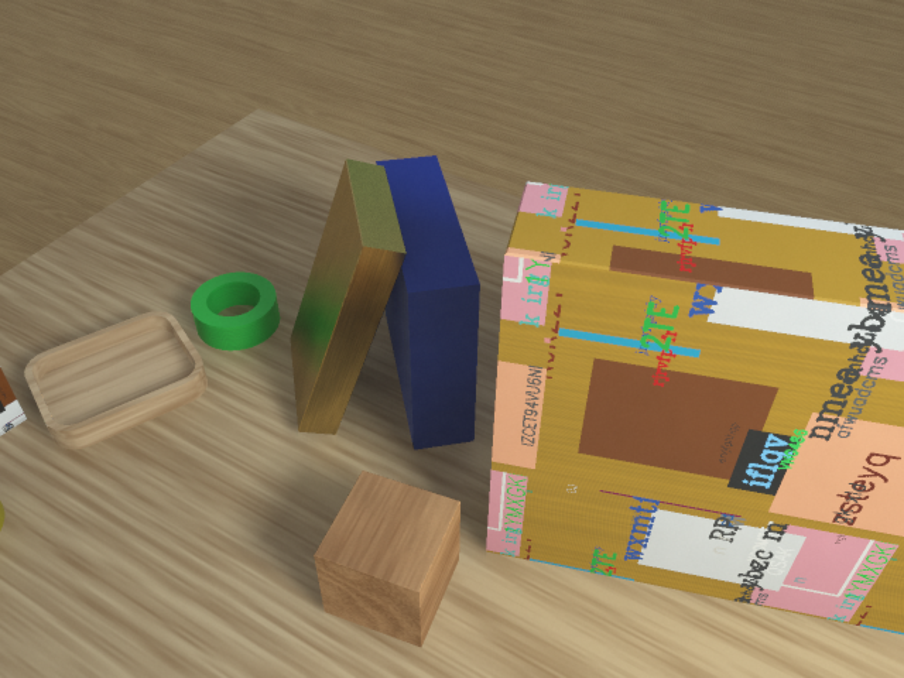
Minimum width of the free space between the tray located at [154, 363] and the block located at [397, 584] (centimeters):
13
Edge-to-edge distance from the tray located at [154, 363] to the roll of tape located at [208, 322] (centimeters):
1
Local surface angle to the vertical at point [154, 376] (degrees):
90
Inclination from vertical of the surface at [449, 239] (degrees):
90
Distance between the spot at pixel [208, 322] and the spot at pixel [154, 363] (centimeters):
4
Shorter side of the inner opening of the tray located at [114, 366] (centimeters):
6
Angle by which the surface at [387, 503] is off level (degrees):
0
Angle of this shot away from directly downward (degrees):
46
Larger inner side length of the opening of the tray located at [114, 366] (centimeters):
8
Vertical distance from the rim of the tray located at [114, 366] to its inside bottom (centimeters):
1
